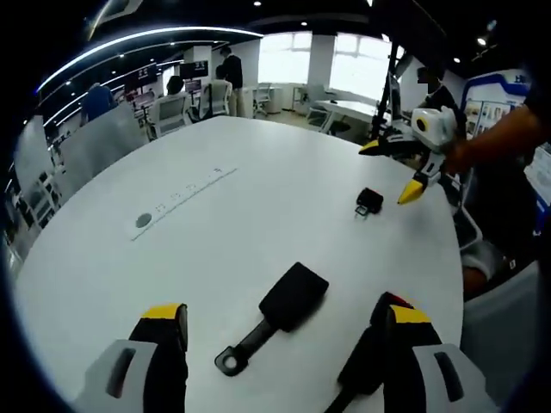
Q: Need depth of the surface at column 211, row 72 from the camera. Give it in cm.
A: around 224.8 centimeters
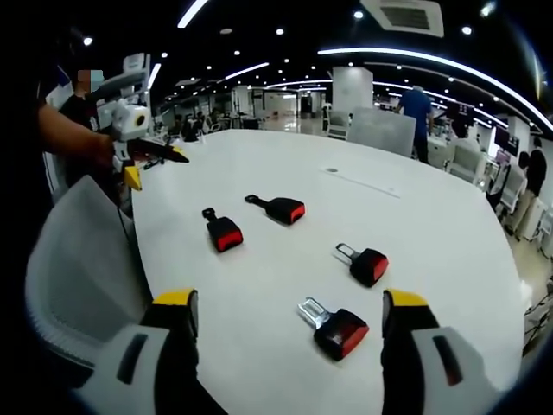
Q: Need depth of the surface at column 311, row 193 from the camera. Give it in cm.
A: around 45.7 centimeters
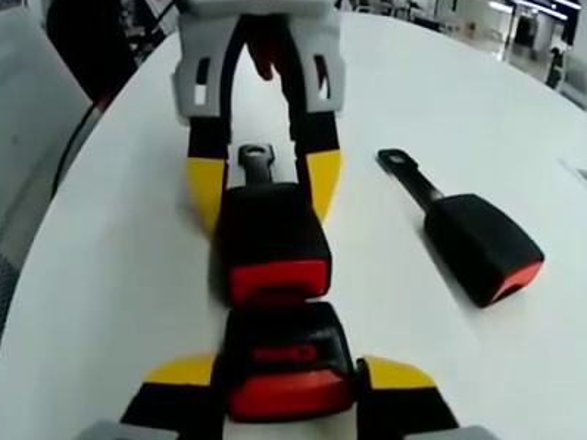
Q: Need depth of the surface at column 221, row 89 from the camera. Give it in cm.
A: around 15.3 centimeters
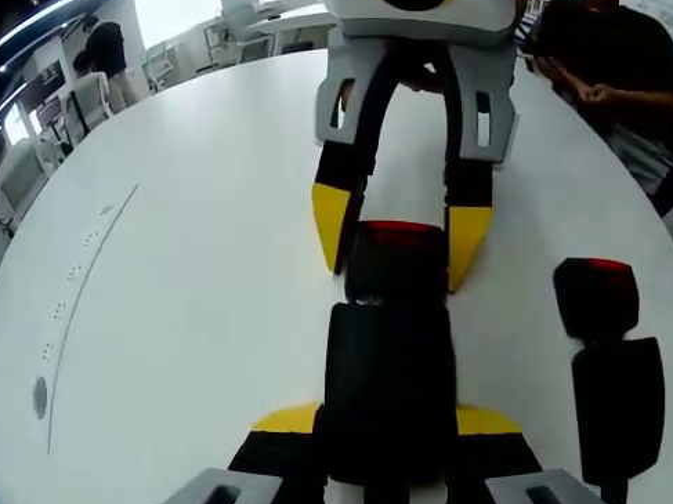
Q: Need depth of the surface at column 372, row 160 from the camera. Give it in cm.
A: around 15.0 centimeters
